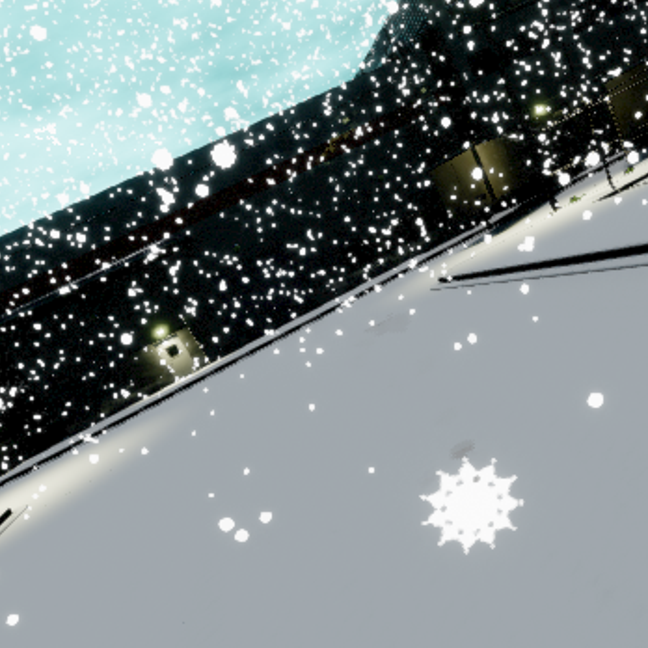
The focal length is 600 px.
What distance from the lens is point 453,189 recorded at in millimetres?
29097

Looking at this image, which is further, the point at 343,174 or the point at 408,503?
the point at 343,174

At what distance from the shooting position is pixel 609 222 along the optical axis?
1416 centimetres

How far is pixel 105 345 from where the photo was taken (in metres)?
37.9

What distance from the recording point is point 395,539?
16.8 ft

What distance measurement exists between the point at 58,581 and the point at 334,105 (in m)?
34.8

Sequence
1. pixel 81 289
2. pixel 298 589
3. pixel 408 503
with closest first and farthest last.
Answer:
pixel 298 589 < pixel 408 503 < pixel 81 289

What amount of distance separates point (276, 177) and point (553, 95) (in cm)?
1974

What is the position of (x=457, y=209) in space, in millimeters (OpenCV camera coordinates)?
(6535, -5371, 29315)

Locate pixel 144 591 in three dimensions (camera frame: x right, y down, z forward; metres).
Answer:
(-2.14, 3.24, 7.21)

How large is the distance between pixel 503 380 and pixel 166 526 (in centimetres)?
569

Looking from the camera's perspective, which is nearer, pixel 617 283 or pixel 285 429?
pixel 617 283

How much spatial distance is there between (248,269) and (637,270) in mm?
31271

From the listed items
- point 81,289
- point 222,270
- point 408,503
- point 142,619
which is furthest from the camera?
point 222,270

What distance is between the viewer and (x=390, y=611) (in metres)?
4.10

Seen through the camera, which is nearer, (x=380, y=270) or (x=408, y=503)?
(x=408, y=503)

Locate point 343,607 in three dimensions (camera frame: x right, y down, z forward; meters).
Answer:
(0.14, 2.25, 4.48)

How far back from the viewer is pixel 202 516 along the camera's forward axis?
8939 mm

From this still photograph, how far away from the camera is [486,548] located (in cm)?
420

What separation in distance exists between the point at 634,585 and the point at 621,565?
8.4 inches

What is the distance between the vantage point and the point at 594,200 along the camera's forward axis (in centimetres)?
2013

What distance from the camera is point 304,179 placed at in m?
39.5

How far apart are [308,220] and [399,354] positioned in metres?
27.2
